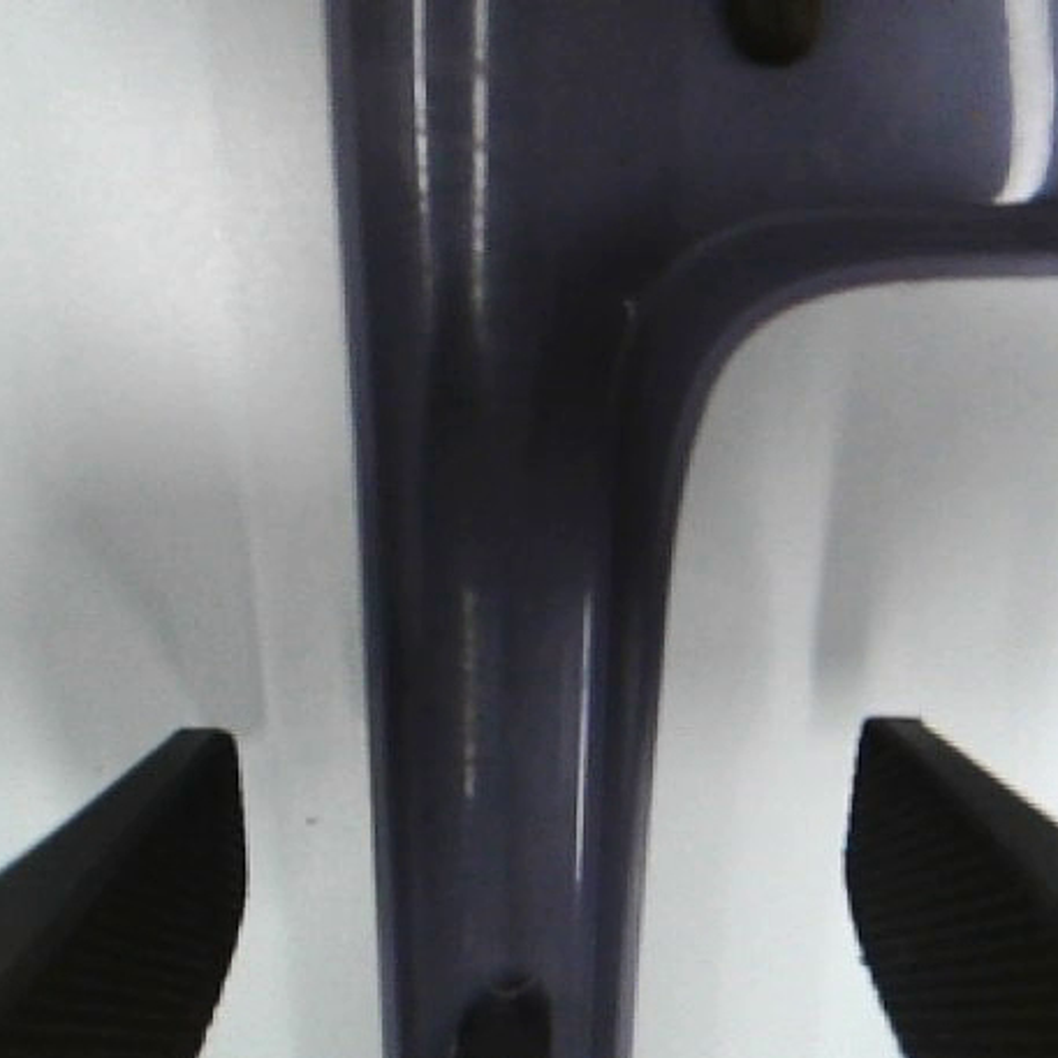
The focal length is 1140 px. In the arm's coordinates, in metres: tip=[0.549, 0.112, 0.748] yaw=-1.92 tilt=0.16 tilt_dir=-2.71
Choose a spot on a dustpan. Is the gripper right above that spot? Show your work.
Dustpan: at (498, 582)
Where the gripper would land: (521, 694)
Error right in the image ~ -0.003 m
Error up in the image ~ 0.015 m
Image right, in the arm's axes = (cos(yaw), sin(yaw)) = (cos(-1.92), sin(-1.92)) = (-0.342, -0.940)
Image up, in the arm's axes = (-sin(yaw), cos(yaw)) = (0.940, -0.342)
Move = error right * image right + error up * image up = -0.003 * (-0.342, -0.940) + 0.015 * (0.940, -0.342) = (0.015, -0.002) m
New position = tip + move = (0.549, 0.112) + (0.015, -0.002) = (0.564, 0.110) m
Length of the move = sqrt(0.015**2 + (-0.002)**2) = 0.015 m
Lined up (within 0.02 m)? 0.015 < 0.02, so yes
